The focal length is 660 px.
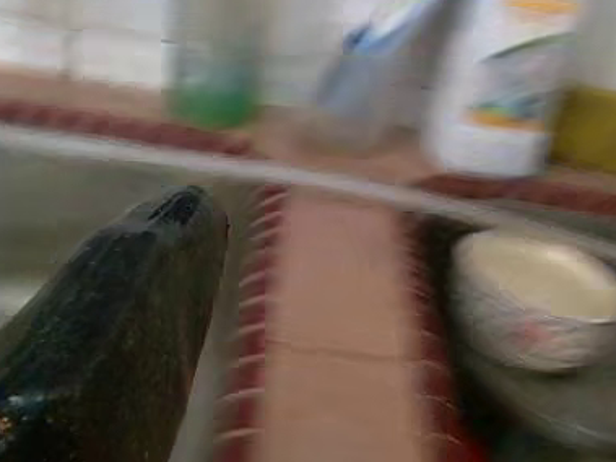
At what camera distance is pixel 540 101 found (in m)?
0.44

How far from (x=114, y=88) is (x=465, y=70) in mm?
271

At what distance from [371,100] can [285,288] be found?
17.4cm

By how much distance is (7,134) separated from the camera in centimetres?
44.0

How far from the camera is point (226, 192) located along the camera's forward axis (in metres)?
0.44

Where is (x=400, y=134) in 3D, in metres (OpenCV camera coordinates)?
(0.072, -0.076, 0.496)

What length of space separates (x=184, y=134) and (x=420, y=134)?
0.17m

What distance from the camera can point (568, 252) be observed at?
0.42 meters

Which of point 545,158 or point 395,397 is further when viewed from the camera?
point 545,158

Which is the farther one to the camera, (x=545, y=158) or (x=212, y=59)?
(x=545, y=158)

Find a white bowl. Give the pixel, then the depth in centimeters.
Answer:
(548, 301), 38.4 centimeters

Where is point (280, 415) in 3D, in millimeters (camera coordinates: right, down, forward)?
(-10, 69, 253)

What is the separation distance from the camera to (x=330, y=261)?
0.35 m

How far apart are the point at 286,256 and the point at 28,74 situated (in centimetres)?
29.3

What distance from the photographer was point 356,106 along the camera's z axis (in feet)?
1.45

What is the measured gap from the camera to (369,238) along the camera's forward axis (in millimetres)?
371

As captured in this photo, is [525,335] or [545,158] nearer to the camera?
[525,335]

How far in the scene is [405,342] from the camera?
0.30 metres
